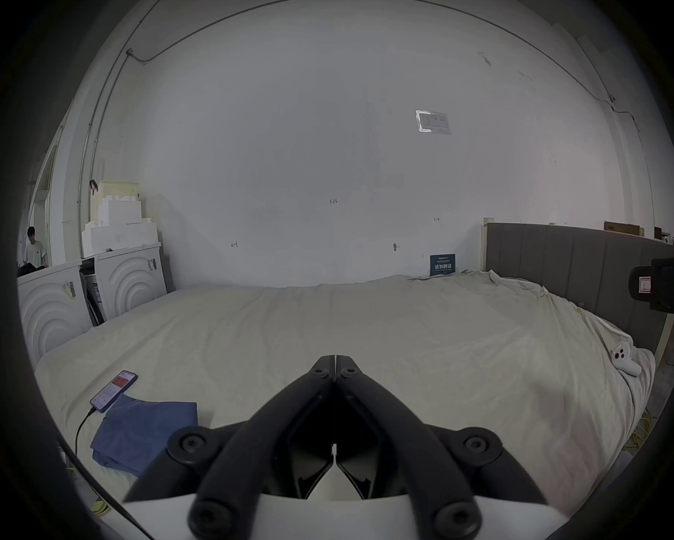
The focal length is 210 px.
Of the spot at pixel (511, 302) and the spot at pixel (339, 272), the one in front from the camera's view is the spot at pixel (511, 302).
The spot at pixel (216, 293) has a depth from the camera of 101.3 centimeters.
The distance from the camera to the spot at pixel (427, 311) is 66.7 centimeters.
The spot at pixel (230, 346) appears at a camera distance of 51.3 centimeters.
